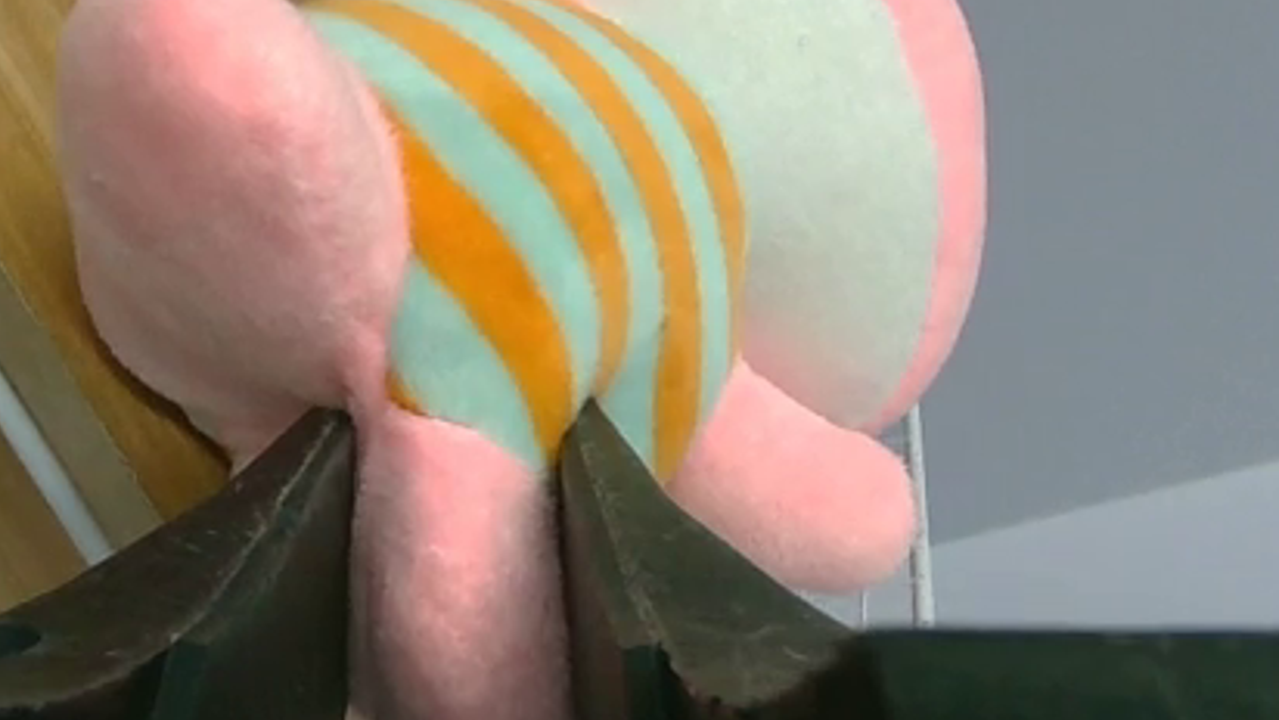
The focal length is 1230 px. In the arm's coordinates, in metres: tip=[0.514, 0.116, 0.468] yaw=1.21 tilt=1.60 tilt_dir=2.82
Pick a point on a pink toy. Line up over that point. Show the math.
Pink toy: pixel (541, 212)
Spot straight below the gripper: (458, 418)
Error right in the image ~ -0.020 m (as if seen from straight overhead; perspective puts the point's pixel right of the landing spot)
Error up in the image ~ 0.004 m
Image right, in the arm's axes = (cos(yaw), sin(yaw)) = (cos(1.21), sin(1.21)) = (0.353, 0.936)
Image up, in the arm's axes = (-sin(yaw), cos(yaw)) = (-0.936, 0.353)
Move = error right * image right + error up * image up = -0.020 * (0.353, 0.936) + 0.004 * (-0.936, 0.353) = (-0.011, -0.017) m
Goal = tip + move = (0.514, 0.116) + (-0.011, -0.017) = (0.503, 0.099) m
Length of the move = sqrt((-0.011)**2 + (-0.017)**2) = 0.02025 m
Lined up already (within 0.02 m)? 0.02025 >= 0.02, so no
